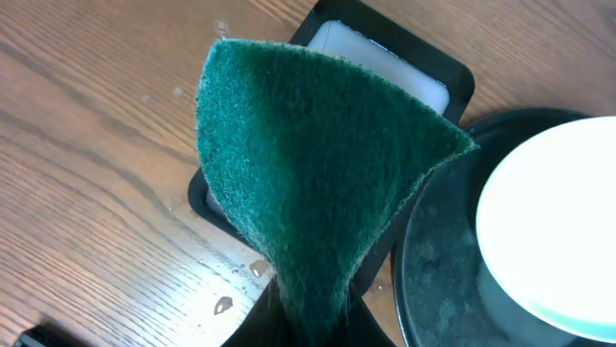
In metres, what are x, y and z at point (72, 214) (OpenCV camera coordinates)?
(-0.235, 0.040, 0.305)

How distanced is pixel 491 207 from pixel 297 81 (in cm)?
31.3

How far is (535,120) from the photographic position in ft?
1.158

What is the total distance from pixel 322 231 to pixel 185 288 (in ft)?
0.943

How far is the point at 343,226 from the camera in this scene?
6.4cm

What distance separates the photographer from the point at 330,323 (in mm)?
64

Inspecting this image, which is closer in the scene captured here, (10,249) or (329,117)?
(329,117)

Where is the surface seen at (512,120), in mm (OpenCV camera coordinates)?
(228, -61, 351)

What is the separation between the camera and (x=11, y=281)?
0.954ft

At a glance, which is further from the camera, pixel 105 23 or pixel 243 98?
pixel 105 23

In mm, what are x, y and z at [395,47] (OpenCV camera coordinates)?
(94, -141, 349)

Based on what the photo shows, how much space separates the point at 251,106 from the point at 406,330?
312 millimetres

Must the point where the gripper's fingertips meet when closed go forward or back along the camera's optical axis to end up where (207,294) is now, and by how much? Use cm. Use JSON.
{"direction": "forward", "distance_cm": 20.8}

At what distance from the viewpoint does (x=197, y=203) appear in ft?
0.940

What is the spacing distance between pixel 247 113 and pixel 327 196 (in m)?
0.024

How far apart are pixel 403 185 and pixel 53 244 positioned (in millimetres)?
361

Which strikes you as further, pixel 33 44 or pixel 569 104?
pixel 569 104

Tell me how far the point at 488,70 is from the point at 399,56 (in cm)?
11.2

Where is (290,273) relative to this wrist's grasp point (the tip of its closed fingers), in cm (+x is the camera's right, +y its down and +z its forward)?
(-0.3, -1.3, -3.1)

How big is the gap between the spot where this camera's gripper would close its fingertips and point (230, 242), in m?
0.234

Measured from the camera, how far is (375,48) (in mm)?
358

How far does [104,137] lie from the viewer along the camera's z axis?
319 millimetres

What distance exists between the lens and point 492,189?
0.314 metres

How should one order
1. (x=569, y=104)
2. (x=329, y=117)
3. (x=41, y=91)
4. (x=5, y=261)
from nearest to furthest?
1. (x=329, y=117)
2. (x=5, y=261)
3. (x=41, y=91)
4. (x=569, y=104)

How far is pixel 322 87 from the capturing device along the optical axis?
0.064 metres

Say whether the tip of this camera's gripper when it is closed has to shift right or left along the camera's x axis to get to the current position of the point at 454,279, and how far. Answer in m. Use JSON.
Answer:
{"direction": "right", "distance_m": 0.149}

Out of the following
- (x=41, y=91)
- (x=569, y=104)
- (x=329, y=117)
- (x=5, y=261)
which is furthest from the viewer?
(x=569, y=104)
